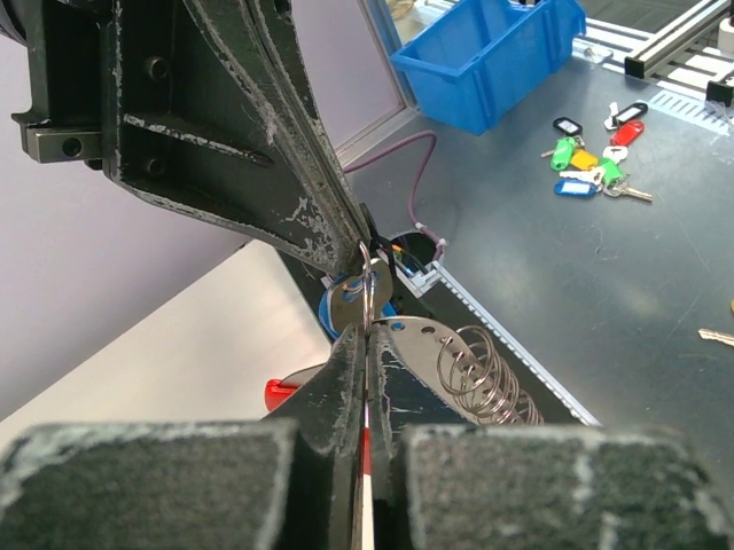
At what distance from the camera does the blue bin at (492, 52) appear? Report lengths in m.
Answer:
The blue bin at (492, 52) appears at a camera distance of 0.637 metres.
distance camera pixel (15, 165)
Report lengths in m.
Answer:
Pixel (15, 165) has a depth from the camera of 0.650 metres.
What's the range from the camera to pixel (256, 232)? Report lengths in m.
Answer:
Pixel (256, 232) sits 0.152 metres from the camera.
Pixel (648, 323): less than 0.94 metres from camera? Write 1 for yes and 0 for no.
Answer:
1
